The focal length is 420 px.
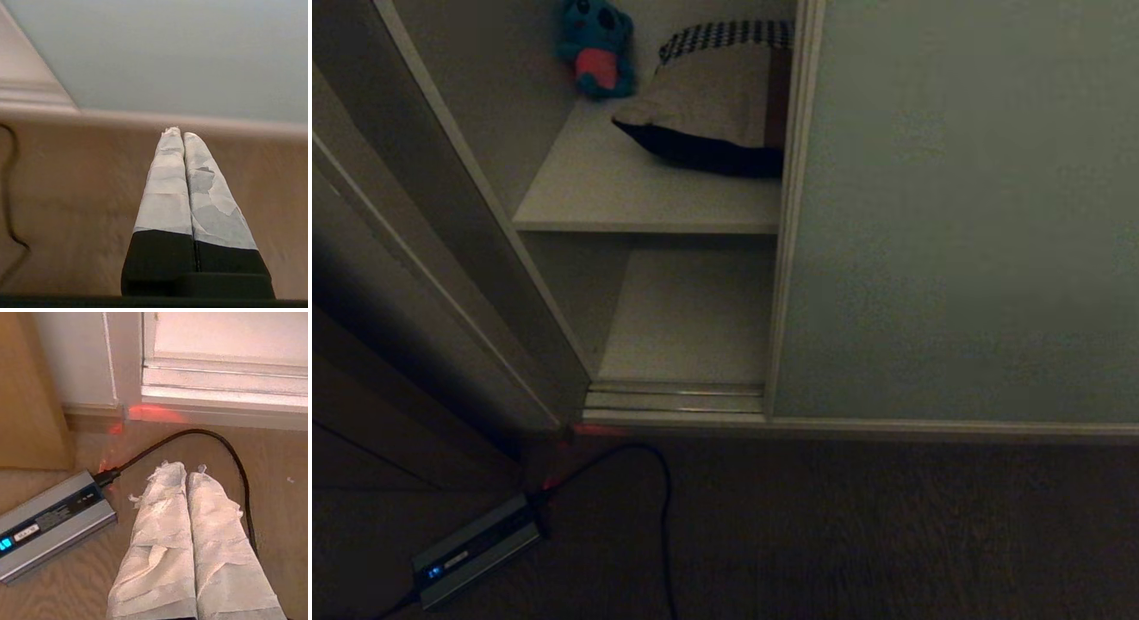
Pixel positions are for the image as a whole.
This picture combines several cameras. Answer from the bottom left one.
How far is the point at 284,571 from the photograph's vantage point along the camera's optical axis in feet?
2.35

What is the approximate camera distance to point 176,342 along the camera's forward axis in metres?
0.85

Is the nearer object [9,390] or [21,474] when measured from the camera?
[9,390]

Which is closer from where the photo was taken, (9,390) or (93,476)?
(9,390)

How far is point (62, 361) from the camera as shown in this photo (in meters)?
0.69

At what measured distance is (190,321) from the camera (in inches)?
34.42

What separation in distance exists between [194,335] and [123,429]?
9.21 inches

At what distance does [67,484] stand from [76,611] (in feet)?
0.70

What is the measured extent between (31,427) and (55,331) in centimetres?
14.5

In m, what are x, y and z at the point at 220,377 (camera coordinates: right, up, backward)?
(0.125, 0.167, -0.819)

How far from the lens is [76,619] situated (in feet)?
2.20

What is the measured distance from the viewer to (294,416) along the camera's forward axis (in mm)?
819

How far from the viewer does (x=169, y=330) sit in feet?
2.83

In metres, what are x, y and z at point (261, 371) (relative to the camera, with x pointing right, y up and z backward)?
(0.205, 0.180, -0.830)

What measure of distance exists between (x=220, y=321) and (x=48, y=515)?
516 millimetres

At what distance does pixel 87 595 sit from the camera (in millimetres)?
691

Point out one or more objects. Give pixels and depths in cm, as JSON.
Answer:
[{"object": "grey power adapter", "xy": [48, 524], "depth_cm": 69.3}]
